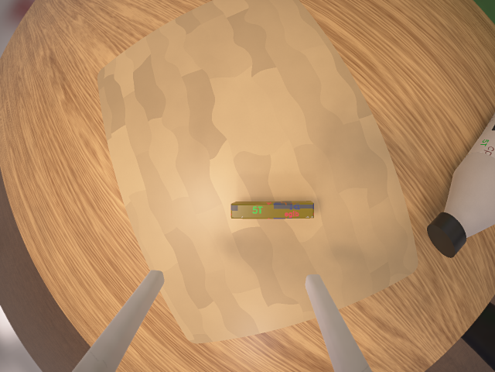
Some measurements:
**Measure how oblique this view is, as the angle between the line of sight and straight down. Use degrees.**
Approximately 9°

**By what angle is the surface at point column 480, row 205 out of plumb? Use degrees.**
Approximately 58°

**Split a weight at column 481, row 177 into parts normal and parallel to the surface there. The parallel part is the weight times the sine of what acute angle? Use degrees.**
Approximately 55°

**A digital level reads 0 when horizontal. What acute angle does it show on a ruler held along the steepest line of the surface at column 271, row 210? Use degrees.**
Approximately 0°

